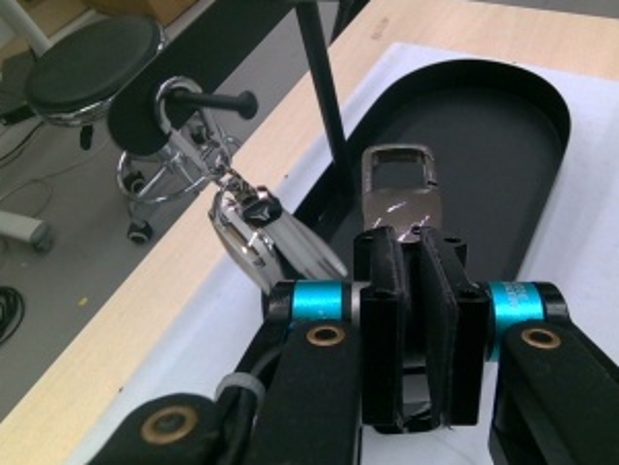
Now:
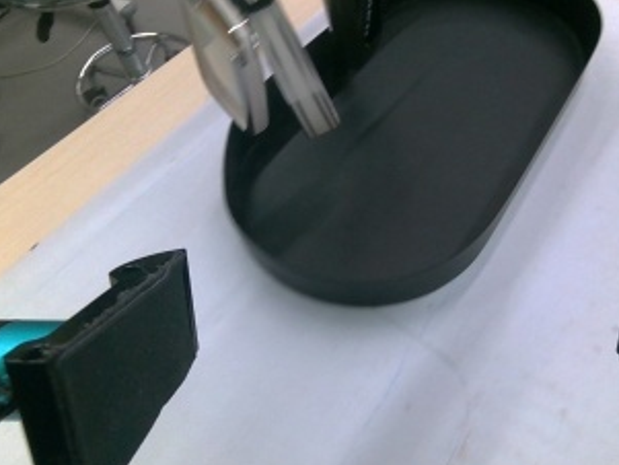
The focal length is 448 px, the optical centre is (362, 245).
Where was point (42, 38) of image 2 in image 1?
[84, 146]
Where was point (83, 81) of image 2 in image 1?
[122, 172]
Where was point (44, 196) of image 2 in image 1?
[119, 336]
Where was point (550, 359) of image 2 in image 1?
hidden
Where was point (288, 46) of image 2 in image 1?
[302, 239]
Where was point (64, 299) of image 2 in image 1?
hidden
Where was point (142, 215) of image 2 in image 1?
[202, 350]
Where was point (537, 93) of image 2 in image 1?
[523, 187]
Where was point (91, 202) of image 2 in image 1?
[160, 343]
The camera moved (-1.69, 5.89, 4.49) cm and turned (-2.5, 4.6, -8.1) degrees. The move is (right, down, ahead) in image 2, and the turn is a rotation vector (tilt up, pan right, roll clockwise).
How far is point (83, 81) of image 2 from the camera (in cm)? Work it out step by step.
Same point in image 1: (122, 172)
Lens distortion: small
Corrected for the turn = (122, 172) rotated by (2.5, -4.6, 8.1) degrees = (86, 110)
Disparity in y = 110 - 81 = 29 px
Pixels from centre = 110 - 245 = -135 px
Depth = (focal length · move down - pixels from centre · move ahead) / disparity = (448 · 5.89 - (-135) · 4.49) / 29 = (2638.72 - (-606.15)) / 29 = 3244.87 / 29 = 111.9 cm
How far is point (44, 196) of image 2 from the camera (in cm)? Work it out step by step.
Same point in image 1: (119, 336)
Lens distortion: small
Corrected for the turn = (119, 336) rotated by (2.5, -4.6, 8.1) degrees = (62, 281)
Disparity in y = 281 - 196 = 85 px
Pixels from centre = 281 - 245 = 36 px
Depth = (focal length · move down - pixels from centre · move ahead) / disparity = (448 · 5.89 - 36 · 4.49) / 85 = (2638.72 - 161.64) / 85 = 2477.08 / 85 = 29.1 cm
